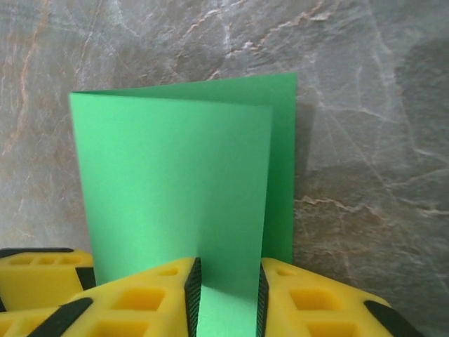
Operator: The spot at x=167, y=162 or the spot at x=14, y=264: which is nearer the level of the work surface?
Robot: the spot at x=167, y=162
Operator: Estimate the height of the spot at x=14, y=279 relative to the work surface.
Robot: ~0.044 metres
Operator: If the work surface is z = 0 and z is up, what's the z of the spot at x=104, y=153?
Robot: ~0.021 metres
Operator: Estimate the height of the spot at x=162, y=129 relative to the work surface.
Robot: ~0.017 metres
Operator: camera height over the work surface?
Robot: ~0.075 metres
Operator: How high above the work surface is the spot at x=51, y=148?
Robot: ~0.000 metres
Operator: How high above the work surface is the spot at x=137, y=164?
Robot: ~0.019 metres
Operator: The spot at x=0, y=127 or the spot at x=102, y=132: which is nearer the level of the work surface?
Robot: the spot at x=0, y=127
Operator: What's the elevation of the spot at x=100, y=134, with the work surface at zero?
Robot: ~0.021 metres
